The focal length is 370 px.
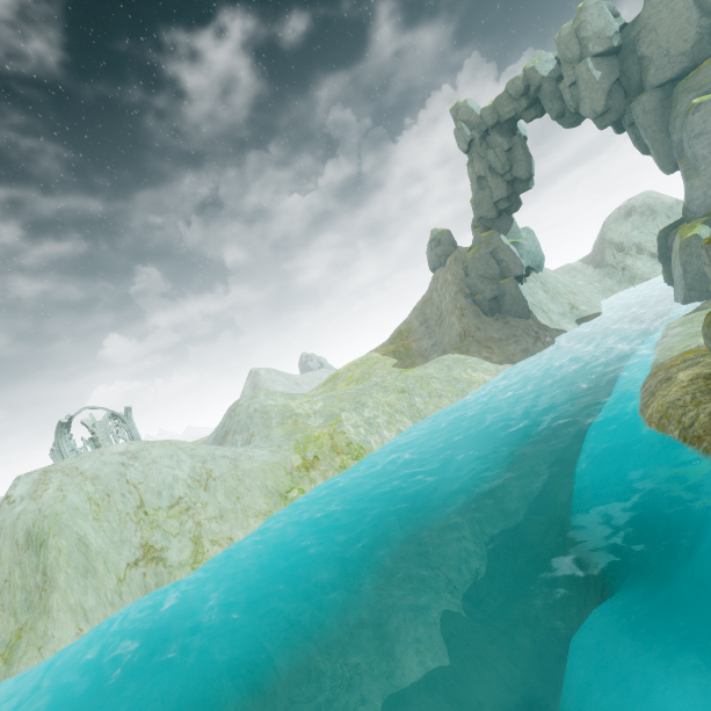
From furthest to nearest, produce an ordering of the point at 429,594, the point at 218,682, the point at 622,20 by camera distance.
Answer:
the point at 622,20 > the point at 429,594 > the point at 218,682

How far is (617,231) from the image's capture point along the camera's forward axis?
207 ft

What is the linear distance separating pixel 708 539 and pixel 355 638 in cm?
1451

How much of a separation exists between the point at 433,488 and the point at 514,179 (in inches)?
1516

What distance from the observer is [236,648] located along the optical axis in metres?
16.3

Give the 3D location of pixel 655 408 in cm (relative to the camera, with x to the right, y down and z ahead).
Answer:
(1142, 204, 1414)

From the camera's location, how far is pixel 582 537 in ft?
52.1

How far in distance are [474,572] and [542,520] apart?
16.8 ft

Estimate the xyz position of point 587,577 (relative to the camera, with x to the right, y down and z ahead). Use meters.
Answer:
(9.53, 9.11, 15.20)

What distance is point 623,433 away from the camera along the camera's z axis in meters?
16.1

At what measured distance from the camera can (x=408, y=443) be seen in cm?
2927

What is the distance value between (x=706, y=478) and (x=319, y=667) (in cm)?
1656

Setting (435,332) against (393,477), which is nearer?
(393,477)

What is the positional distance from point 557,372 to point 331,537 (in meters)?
27.3

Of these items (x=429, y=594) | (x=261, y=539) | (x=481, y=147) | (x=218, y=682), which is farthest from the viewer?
(x=481, y=147)

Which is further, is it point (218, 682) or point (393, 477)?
point (393, 477)

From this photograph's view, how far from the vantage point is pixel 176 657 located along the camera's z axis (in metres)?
17.0

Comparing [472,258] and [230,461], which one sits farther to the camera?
[472,258]

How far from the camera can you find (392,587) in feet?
63.6

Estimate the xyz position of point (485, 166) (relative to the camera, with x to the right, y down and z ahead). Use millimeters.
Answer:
(15728, -22828, 45179)

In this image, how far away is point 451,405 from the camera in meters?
32.2

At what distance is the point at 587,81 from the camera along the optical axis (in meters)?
34.1

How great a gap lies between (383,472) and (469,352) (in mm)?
19210
